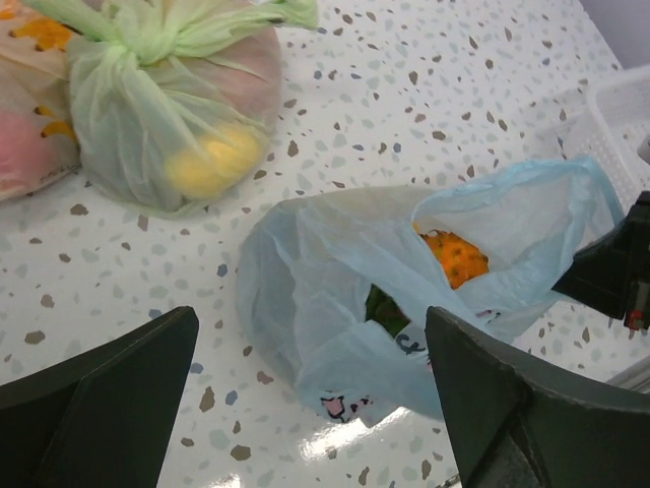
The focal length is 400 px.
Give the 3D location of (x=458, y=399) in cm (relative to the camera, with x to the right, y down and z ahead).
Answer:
(3.6, 4.3, 11.1)

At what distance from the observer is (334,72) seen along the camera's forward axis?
578mm

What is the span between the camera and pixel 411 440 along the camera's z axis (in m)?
0.457

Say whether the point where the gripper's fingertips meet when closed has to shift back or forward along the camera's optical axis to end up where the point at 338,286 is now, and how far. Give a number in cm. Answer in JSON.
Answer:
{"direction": "forward", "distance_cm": 9.8}

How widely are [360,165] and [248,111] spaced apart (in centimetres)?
16.8

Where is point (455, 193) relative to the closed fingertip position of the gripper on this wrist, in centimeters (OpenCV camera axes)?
(11.0, -6.9, 17.8)

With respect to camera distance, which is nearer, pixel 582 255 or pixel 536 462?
pixel 536 462

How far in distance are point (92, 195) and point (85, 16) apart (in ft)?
0.647

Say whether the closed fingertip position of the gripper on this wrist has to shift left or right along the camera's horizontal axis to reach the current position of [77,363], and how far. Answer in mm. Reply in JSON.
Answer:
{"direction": "left", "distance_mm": 50}

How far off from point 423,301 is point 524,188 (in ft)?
0.626

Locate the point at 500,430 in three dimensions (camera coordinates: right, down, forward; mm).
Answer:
(36, 40, 85)

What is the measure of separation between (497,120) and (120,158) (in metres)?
0.526

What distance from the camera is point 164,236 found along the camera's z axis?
470mm

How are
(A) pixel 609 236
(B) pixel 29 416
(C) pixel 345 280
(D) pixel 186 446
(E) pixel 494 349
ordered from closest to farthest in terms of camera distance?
1. (B) pixel 29 416
2. (E) pixel 494 349
3. (C) pixel 345 280
4. (A) pixel 609 236
5. (D) pixel 186 446

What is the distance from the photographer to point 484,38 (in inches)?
25.60

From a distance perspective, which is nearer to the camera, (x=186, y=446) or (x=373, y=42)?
(x=186, y=446)

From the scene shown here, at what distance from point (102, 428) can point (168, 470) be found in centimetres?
39.2

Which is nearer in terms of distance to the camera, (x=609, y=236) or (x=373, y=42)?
(x=609, y=236)

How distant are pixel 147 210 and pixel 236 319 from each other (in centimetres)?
16.7

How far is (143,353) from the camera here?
0.103 meters

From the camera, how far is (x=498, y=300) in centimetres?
34.6

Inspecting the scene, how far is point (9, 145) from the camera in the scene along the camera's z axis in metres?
0.371

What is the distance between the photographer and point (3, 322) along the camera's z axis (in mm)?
416

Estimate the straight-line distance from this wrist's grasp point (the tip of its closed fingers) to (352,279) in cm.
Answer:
9.6

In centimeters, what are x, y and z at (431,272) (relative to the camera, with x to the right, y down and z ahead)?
(5.9, 1.5, 23.3)

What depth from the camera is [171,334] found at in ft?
0.401

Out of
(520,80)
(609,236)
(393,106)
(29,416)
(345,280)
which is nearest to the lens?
(29,416)
